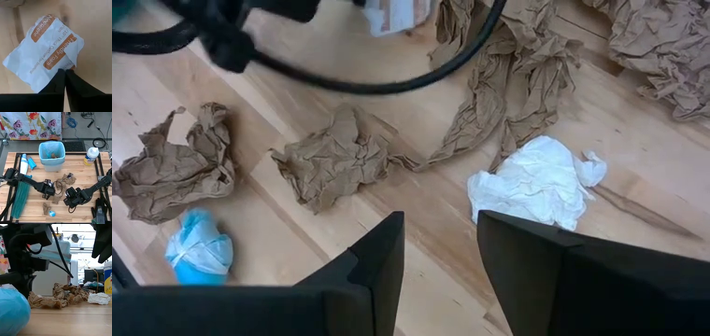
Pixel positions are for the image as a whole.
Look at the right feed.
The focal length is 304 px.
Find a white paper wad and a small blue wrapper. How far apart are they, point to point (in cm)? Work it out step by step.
White paper wad: at (537, 182), depth ≈ 18.0 cm
Small blue wrapper: at (198, 247), depth ≈ 22.0 cm
Gap across the image ≈ 23.7 cm
Depth gap = 22.0 - 18.0 = 4.0 cm
Distance = √(gap across the image² + depth gap²) = √(23.7² + 4.0²) = 24.0 cm
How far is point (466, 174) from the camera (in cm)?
21.1
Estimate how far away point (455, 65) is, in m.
0.215
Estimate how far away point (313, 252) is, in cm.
22.8
